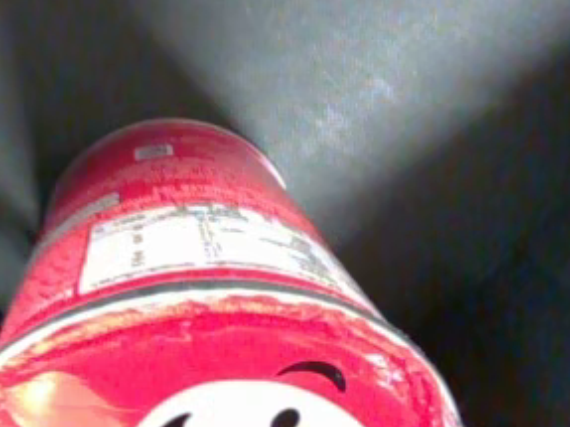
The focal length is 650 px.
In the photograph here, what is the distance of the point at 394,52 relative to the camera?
0.172m

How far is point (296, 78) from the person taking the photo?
6.64 inches

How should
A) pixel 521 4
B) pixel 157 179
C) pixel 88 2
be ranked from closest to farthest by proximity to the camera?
1. pixel 157 179
2. pixel 88 2
3. pixel 521 4

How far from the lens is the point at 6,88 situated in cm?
15.3

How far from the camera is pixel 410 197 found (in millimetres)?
185

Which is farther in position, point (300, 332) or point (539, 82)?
point (539, 82)

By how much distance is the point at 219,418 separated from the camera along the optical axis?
0.233 ft

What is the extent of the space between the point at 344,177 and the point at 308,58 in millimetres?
33

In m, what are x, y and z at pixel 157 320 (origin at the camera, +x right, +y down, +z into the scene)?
(-0.014, 0.012, 0.068)

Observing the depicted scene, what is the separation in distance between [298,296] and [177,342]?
14 millimetres

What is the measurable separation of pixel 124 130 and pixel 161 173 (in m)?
0.051

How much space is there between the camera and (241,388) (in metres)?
0.071

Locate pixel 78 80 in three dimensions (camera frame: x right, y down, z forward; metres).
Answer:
(-0.052, -0.034, 0.157)

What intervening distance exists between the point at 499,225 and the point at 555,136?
0.090 feet

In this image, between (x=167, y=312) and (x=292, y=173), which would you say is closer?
(x=167, y=312)

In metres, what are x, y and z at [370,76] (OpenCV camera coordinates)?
(0.021, -0.035, 0.173)

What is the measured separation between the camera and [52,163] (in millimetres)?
162

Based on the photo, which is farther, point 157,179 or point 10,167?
point 10,167

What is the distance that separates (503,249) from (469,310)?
0.79 inches

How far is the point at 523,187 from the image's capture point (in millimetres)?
191

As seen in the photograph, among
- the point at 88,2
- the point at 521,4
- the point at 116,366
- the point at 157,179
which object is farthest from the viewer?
the point at 521,4

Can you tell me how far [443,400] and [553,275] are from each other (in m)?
0.111

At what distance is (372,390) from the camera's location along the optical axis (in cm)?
7.6
